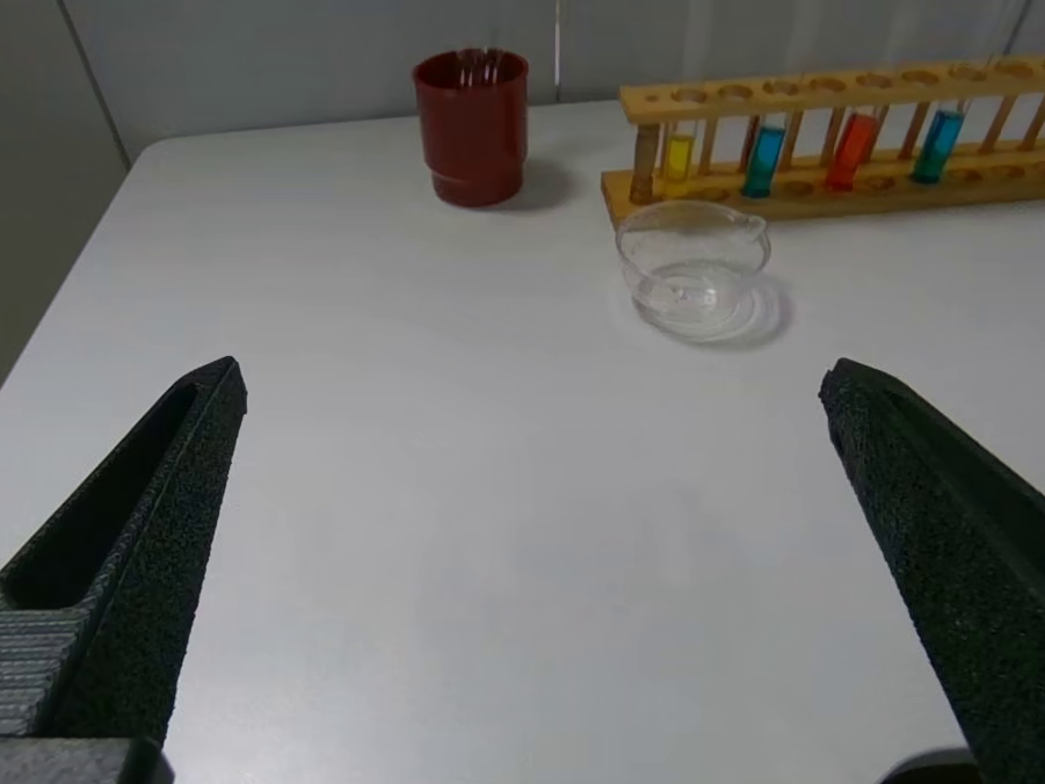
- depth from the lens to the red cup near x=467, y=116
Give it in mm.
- 505 millimeters
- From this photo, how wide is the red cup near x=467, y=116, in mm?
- 73 millimeters
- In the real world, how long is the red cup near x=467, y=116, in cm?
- 11.4 centimeters
